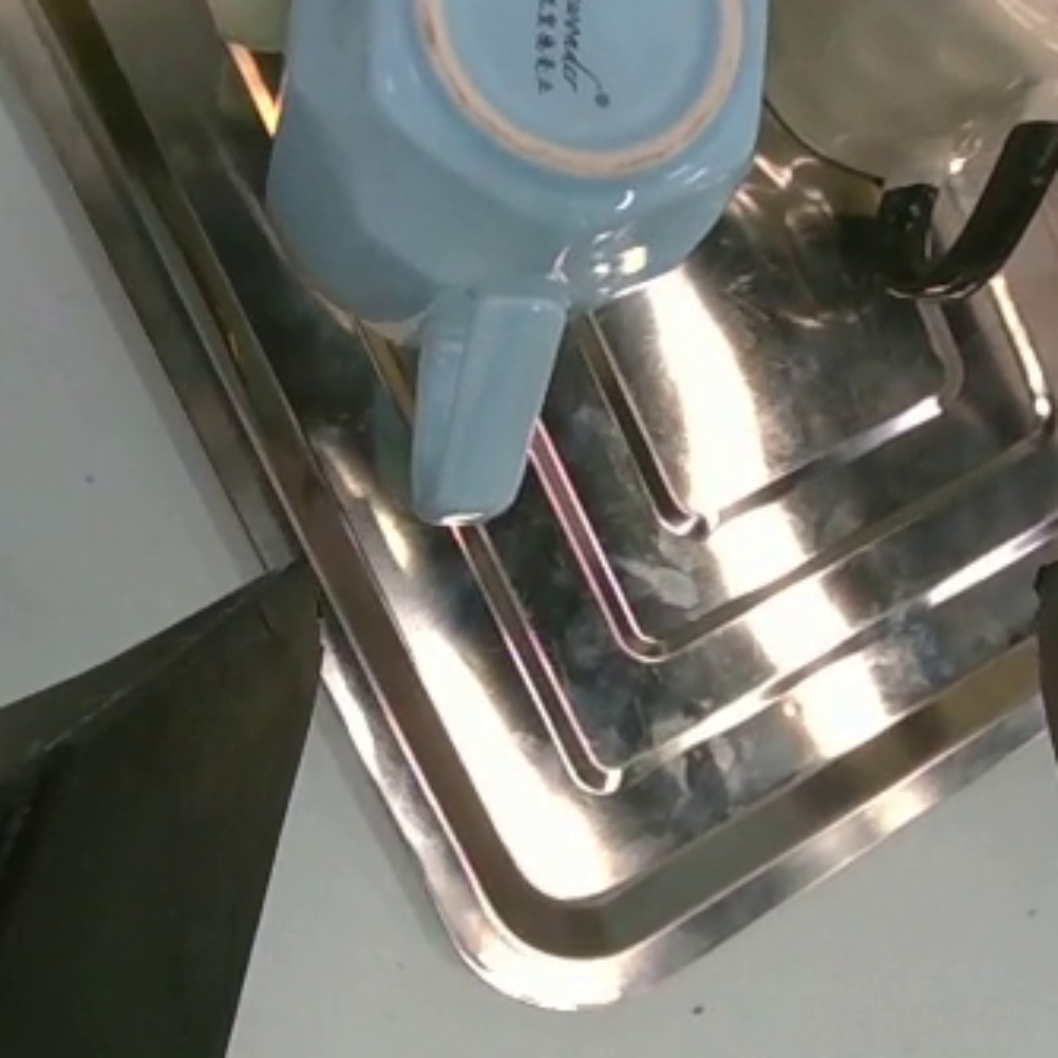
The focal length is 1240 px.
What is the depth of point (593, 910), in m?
0.284
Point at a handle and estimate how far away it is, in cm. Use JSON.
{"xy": [483, 343], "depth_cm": 20.2}
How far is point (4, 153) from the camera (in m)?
0.248
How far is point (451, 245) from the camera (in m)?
0.185
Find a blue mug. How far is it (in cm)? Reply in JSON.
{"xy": [521, 128], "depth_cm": 17.0}
